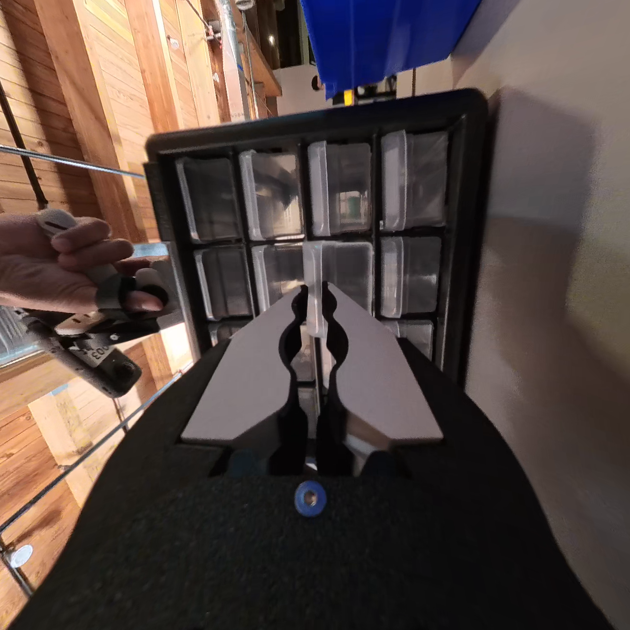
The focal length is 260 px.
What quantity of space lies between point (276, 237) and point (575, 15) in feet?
0.53

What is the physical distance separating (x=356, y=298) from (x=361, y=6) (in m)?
0.17

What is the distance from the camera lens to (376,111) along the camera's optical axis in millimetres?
148

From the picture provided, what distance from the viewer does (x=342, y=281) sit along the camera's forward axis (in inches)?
7.35

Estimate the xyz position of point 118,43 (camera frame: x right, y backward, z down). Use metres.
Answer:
(-2.347, -3.165, -3.255)

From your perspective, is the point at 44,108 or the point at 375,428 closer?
the point at 375,428

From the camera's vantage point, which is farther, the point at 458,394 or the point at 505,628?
the point at 458,394

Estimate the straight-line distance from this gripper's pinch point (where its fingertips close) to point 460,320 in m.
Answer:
0.10

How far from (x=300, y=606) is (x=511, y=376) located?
0.14m

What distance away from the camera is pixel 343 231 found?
0.593 ft

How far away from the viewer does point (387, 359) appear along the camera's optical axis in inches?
3.44

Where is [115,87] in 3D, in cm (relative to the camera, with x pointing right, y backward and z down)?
(-234.6, -311.0, -268.2)

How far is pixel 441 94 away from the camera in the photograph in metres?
0.14

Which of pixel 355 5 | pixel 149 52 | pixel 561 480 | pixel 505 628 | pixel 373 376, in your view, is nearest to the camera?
pixel 505 628

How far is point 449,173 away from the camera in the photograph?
0.16m

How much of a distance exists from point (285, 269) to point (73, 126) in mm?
3901

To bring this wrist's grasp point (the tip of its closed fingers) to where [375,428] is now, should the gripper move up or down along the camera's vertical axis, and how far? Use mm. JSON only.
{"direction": "down", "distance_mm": 43}

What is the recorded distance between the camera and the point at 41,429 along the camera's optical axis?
7.536 feet

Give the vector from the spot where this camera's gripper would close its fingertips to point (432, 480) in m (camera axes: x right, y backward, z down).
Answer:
(0.025, 0.097, 0.049)

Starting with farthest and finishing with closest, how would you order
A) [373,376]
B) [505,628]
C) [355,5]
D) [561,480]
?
1. [355,5]
2. [561,480]
3. [373,376]
4. [505,628]

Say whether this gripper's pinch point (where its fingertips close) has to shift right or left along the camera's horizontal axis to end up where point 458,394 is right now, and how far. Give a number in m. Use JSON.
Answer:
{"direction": "right", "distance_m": 0.041}

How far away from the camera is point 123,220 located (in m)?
2.90

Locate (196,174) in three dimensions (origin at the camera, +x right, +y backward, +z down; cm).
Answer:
(-8.1, -18.0, -9.6)

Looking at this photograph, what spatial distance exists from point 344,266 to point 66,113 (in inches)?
155.52

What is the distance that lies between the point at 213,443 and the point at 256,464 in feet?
0.04

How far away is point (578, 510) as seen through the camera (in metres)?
0.10

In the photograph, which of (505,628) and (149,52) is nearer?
(505,628)
